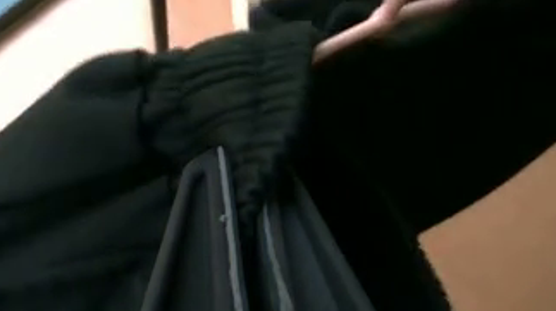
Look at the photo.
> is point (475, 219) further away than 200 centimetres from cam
no
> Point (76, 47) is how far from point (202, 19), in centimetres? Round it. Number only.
31
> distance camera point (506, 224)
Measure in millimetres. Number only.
1339
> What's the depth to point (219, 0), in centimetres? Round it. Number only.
139
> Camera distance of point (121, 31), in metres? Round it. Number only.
1.32
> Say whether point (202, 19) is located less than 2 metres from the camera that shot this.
yes
